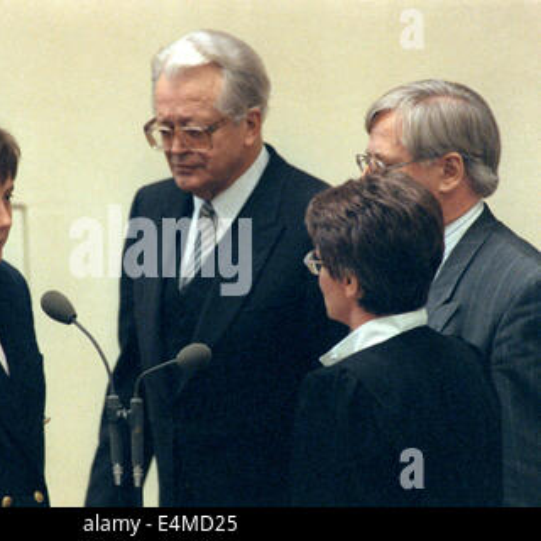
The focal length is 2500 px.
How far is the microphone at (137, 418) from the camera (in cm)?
621.9
